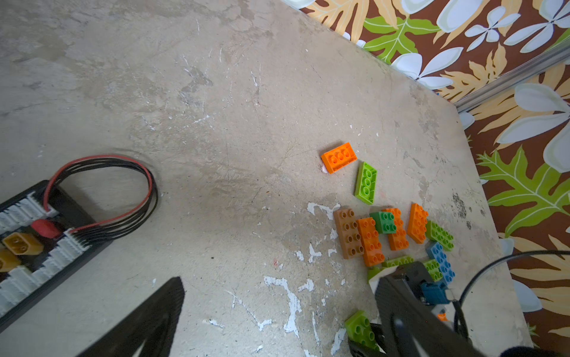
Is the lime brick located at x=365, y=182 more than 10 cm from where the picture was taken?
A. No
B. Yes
B.

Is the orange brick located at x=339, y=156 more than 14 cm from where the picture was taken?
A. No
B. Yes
B.

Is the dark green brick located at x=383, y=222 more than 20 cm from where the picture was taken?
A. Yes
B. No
A.

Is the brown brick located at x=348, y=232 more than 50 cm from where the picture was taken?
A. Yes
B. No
B.

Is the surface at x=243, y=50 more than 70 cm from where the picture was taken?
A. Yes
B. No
B.

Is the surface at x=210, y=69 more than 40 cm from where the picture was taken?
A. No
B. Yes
A.

